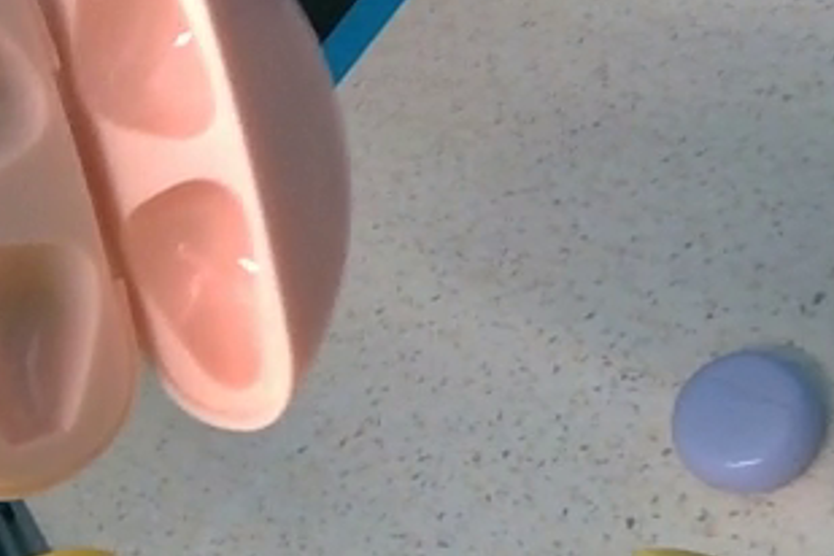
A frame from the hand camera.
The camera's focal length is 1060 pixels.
the pink case at (31, 187) is the destination; in depth from the camera, the lilac case at (748, 417) goes closer
Moving the pink case at (31, 187) over to the lilac case at (748, 417) requires a horizontal shift in the frame to the right.
Vertical direction of the pink case at (31, 187) from the lilac case at (748, 417) in the frame: up
